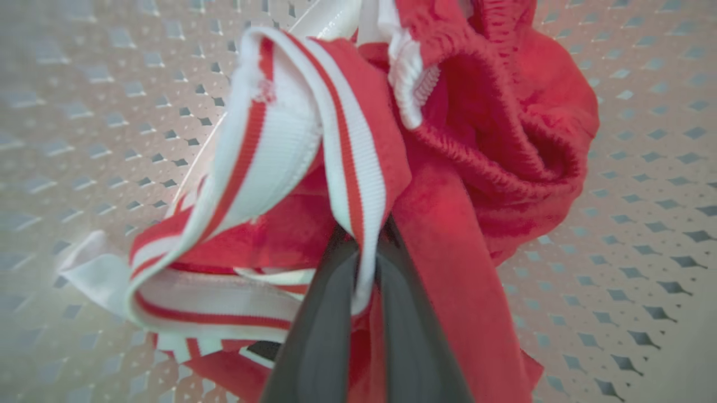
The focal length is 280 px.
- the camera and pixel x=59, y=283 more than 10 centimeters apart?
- Yep.
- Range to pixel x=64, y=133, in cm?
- ~15.9 centimeters.
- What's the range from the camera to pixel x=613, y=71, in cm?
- ~14.7 centimeters.
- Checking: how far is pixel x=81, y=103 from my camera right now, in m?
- ~0.158 meters.
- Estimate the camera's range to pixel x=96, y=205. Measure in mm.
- ~165 millimeters.
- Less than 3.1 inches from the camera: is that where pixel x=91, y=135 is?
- Nope.
